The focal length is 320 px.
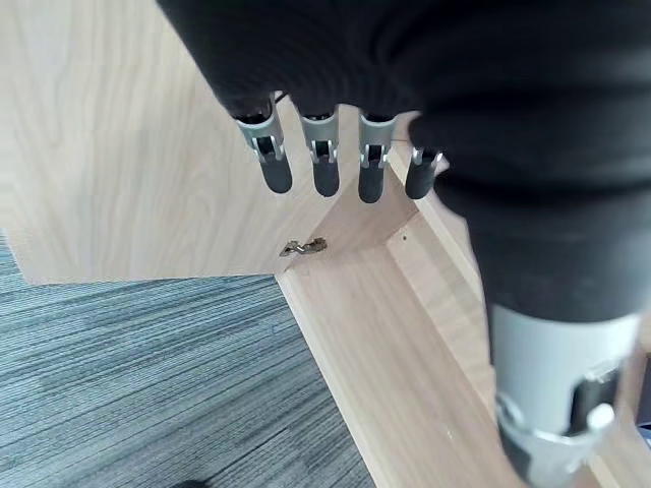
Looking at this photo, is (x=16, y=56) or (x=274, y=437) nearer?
(x=16, y=56)

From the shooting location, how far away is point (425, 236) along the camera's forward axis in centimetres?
70.1

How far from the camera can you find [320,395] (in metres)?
0.614

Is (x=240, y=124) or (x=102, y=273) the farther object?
(x=102, y=273)

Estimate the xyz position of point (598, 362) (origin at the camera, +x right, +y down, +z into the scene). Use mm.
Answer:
(51, 19, 61)

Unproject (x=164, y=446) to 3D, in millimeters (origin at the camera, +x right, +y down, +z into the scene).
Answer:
(-248, 272, 470)

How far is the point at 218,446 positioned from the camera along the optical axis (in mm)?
503

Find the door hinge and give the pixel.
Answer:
(305, 246)

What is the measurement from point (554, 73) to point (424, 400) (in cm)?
68.8

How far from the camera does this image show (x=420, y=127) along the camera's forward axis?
0.208ft

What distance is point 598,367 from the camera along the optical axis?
61 millimetres

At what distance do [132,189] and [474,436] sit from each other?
735 millimetres

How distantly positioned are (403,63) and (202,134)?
11.15 inches

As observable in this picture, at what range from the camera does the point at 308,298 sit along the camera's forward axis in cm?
63.0

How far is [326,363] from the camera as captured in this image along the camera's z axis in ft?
2.032

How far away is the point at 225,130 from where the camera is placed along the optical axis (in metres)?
0.294

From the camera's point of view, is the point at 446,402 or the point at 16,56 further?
the point at 446,402

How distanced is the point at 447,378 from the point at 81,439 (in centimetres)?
64.3
